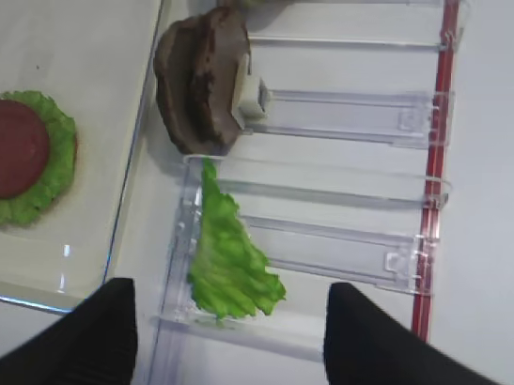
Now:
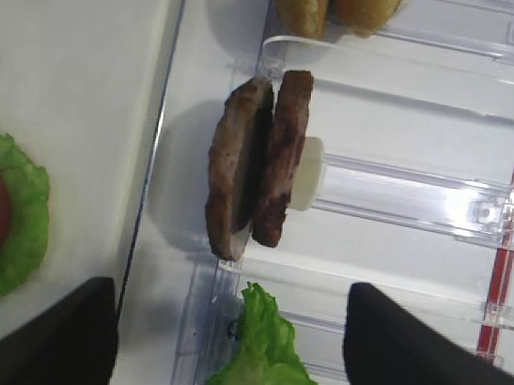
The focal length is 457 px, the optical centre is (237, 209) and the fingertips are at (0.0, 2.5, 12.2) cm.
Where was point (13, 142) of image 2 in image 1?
[54, 103]
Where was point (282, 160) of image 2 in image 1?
[201, 48]
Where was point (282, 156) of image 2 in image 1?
[200, 46]
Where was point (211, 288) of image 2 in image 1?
[192, 203]
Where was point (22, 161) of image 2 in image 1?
[58, 114]
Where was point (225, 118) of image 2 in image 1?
[166, 30]
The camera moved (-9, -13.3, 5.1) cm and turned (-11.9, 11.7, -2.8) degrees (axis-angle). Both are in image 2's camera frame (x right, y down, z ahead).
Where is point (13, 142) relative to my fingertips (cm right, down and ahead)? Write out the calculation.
In image 1: (54, 103)
Lens distortion: small
Without the rotation = (54, 103) rotated by (11.9, -11.7, 2.8) degrees = (-78, -38)
Disparity in y = -38 - 142 = -180 px
Pixels from centre = -38 - 209 = -247 px
Depth = (focal length · move down - pixels from centre · move ahead) / disparity = (457 · (-13.3) - (-247) · 5.1) / (-180) = (-6078.1 - (-1259.7)) / (-180) = -4818.4 / (-180) = 26.8 cm
Right of the camera = (x - centre x) · depth / focal length = (13 - 237) · 26.8 / 457 = -13.1 cm
Down from the camera = (y - centre y) · depth / focal length = (142 - 209) · 26.8 / 457 = -3.9 cm
Offset = (right, down, depth) - fingertips = (-13.1, -3.9, 26.8) - (0.0, 2.5, 12.2) = (-13.1, -6.4, 14.6) cm
Would the fingertips close on that exact spot? no
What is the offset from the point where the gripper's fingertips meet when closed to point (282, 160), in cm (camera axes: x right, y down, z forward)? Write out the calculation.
In image 1: (201, 48)
Lens distortion: small
Without the rotation = (201, 48) rotated by (11.9, -11.7, 2.8) degrees = (106, -83)
Disparity in y = -83 - 160 = -243 px
Pixels from centre = -83 - 209 = -292 px
Depth = (focal length · move down - pixels from centre · move ahead) / disparity = (457 · (-13.3) - (-292) · 5.1) / (-243) = (-6078.1 - (-1489.2)) / (-243) = -4588.9 / (-243) = 18.9 cm
Right of the camera = (x - centre x) · depth / focal length = (282 - 237) · 18.9 / 457 = 1.9 cm
Down from the camera = (y - centre y) · depth / focal length = (160 - 209) · 18.9 / 457 = -2.0 cm
Offset = (right, down, depth) - fingertips = (1.9, -2.0, 18.9) - (0.0, 2.5, 12.2) = (1.9, -4.5, 6.7) cm
Would the fingertips close on that exact spot? no
